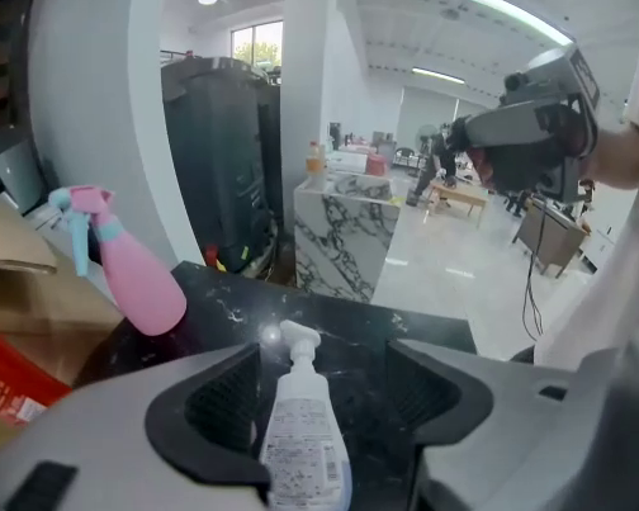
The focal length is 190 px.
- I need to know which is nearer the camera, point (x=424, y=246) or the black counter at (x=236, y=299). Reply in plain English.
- In the depth comparison of point (x=424, y=246) and the black counter at (x=236, y=299), the closer one is the black counter at (x=236, y=299).
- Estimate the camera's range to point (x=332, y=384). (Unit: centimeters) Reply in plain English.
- Point (x=332, y=384) is at a depth of 17.9 cm.
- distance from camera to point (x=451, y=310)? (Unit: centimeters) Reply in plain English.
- In camera coordinates, point (x=451, y=310) has a depth of 147.7 cm.
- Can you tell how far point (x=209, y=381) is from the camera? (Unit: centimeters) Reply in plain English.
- The z-distance from the camera to point (x=209, y=381) is 5.5 cm.
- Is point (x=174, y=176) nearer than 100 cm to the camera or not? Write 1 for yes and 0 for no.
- 1
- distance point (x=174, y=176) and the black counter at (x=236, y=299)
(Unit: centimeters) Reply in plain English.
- A string stretched from point (x=174, y=176) to the black counter at (x=236, y=299) would measure 45.4 cm.
